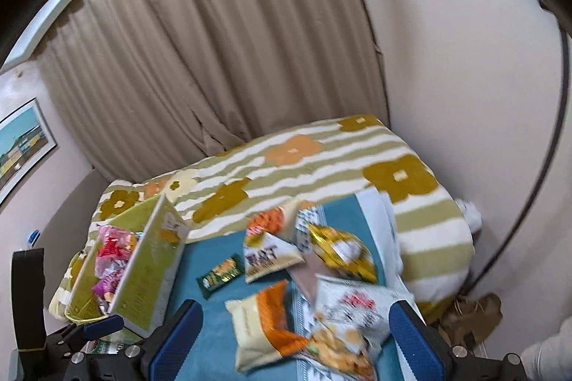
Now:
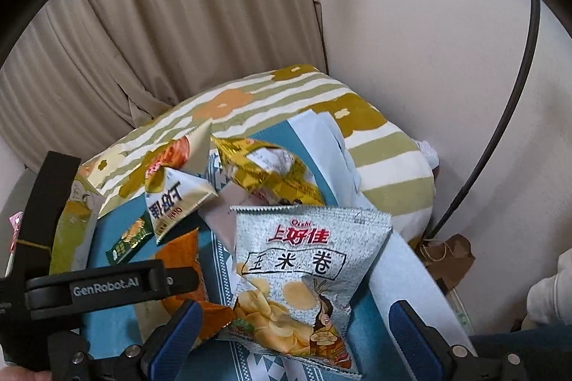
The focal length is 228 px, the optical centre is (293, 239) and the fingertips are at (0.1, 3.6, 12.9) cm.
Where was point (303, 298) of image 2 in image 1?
[355, 338]
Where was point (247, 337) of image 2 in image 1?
[313, 357]
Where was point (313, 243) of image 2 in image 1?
[365, 308]
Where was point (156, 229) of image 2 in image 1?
[248, 272]
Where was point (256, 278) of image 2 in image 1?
[328, 323]
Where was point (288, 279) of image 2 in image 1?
[348, 327]
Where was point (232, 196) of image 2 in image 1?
[314, 263]
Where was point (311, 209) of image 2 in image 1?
[367, 285]
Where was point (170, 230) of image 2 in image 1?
[262, 276]
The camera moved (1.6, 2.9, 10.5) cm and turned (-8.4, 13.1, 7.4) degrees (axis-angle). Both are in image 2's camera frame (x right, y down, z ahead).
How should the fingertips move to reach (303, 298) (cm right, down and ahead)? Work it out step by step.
In image 1: (355, 338)
Lens distortion: small
Without the rotation = (355, 338) rotated by (8.4, -13.1, -7.4) degrees = (309, 293)
Shift in x = 309 - 303 = 6 px, too small to triangulate
Depth ~ 13.1 cm
Right of the camera = (x - centre x) * depth / focal length = (303 - 293) * 13.1 / 228 = 0.6 cm
Down from the camera = (y - centre y) * depth / focal length = (298 - 239) * 13.1 / 228 = 3.4 cm
Offset = (right, down, depth) - fingertips = (0.6, 3.4, 13.1) - (0.1, 3.6, 12.9) = (0.5, -0.2, 0.2) cm
Between the fingers? yes
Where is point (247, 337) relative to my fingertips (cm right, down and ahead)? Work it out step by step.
In image 1: (313, 357)
Lens distortion: too large to triangulate
Depth ~ 15.4 cm
Right of the camera ~ -3.4 cm
Down from the camera ~ 7.3 cm
Offset = (right, down, depth) - fingertips = (-3.4, 7.3, 15.4) - (0.1, 3.6, 12.9) = (-3.5, 3.7, 2.5) cm
Between the fingers? no
